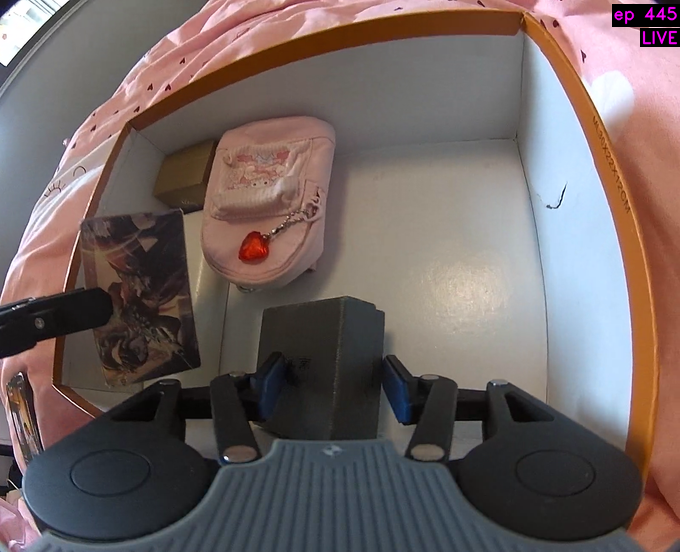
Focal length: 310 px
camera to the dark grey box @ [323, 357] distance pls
13.1 cm

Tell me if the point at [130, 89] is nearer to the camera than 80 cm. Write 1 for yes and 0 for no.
1

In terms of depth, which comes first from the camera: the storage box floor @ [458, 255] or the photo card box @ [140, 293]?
the photo card box

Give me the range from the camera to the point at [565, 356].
13.2 cm

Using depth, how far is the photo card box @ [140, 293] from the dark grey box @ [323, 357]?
9.8 cm

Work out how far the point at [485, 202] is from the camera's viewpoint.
19.5 cm

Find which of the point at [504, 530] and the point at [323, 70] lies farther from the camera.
the point at [323, 70]

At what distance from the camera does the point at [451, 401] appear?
8.0 cm

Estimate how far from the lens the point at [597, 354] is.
9.4 cm

